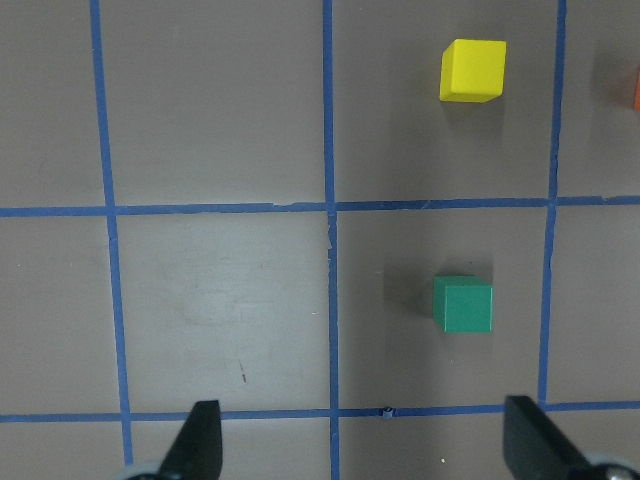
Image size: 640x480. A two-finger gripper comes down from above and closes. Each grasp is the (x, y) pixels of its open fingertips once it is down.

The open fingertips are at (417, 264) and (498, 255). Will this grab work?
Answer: No

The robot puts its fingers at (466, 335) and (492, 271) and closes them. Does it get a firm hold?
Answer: Yes

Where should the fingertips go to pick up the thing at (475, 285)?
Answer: [[455, 338], [461, 263]]

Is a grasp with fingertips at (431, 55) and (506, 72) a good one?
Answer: Yes

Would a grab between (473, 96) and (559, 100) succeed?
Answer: No

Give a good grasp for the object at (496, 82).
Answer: [[427, 65], [508, 84]]

